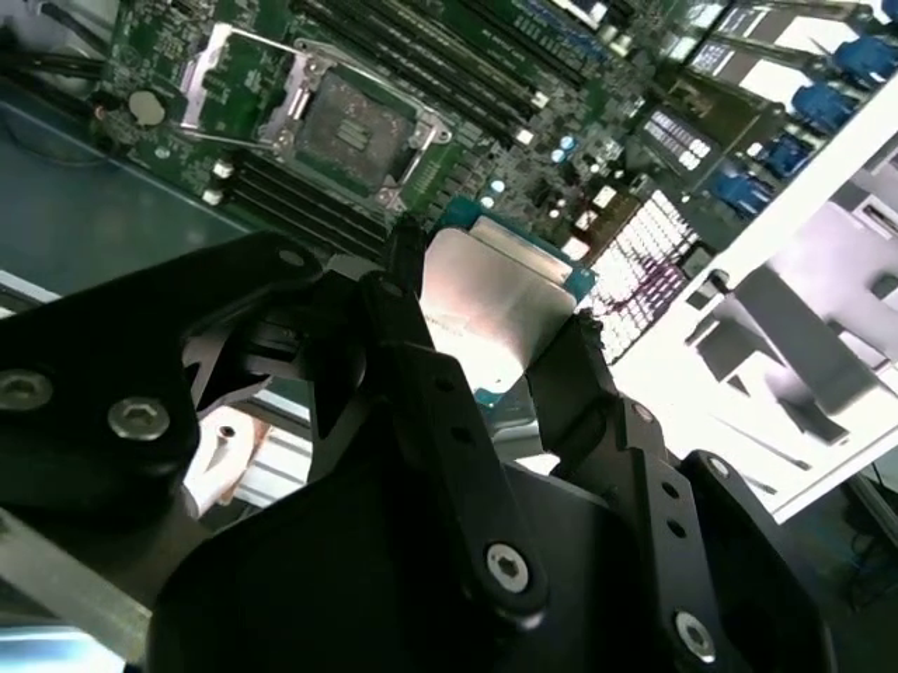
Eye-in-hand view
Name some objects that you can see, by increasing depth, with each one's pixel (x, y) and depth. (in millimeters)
- metal server chassis: [410, 546]; 69 mm
- blue connector: [870, 60]; 206 mm
- blue connector: [827, 110]; 212 mm
- blue connector: [787, 154]; 227 mm
- blue connector: [745, 194]; 233 mm
- black RAM slot: [549, 60]; 314 mm
- black RAM slot: [458, 80]; 322 mm
- black RAM slot: [519, 98]; 325 mm
- green motherboard: [323, 122]; 335 mm
- black RAM slot: [315, 225]; 371 mm
- black RAM slot: [371, 230]; 372 mm

